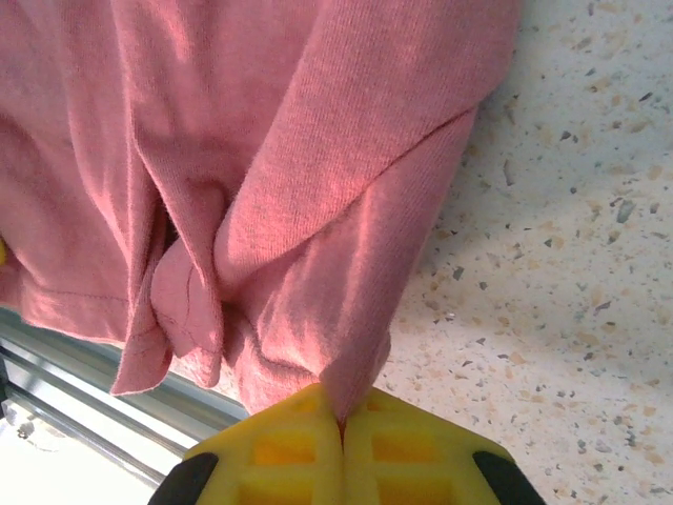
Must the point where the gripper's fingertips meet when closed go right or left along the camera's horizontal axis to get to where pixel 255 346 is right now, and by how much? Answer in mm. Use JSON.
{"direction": "left", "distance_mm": 25}

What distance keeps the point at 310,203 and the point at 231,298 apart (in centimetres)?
4.9

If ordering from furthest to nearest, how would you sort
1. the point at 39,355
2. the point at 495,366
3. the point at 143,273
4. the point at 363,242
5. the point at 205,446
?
the point at 39,355, the point at 143,273, the point at 495,366, the point at 363,242, the point at 205,446

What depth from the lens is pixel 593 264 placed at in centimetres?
9.8

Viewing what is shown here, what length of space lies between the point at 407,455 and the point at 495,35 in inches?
3.29

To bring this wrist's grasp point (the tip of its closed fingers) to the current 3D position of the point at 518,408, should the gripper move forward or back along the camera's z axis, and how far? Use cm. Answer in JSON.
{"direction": "forward", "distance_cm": 2.4}

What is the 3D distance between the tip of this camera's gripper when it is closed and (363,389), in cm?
1.3

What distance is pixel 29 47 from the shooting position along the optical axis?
0.151m

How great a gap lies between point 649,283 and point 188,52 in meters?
0.132

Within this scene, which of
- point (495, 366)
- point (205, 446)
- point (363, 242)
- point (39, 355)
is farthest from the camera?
point (39, 355)

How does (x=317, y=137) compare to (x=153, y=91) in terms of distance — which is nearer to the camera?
(x=317, y=137)

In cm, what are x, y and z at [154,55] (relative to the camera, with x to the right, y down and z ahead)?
(-5.2, -5.7, 11.6)

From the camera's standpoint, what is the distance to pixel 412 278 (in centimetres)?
12.2

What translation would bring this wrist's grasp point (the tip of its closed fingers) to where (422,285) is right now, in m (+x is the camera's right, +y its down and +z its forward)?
(0.023, -0.026, 0.029)

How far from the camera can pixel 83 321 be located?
0.181 meters

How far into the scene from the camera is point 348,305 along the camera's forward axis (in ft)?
0.284

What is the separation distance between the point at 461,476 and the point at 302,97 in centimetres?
7.6

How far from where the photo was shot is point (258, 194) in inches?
3.91

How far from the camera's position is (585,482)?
11.4 cm

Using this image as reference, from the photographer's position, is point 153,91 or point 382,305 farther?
point 153,91

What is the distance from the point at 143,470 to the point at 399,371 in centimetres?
19.3

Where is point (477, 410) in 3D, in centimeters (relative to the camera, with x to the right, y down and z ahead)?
(4.2, 4.7, 12.4)

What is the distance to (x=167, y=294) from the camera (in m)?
0.135

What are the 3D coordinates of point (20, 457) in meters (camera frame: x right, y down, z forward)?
(-0.259, 0.163, 0.332)

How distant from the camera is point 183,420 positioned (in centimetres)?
20.3

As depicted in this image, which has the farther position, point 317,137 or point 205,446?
point 317,137

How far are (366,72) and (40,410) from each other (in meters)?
0.332
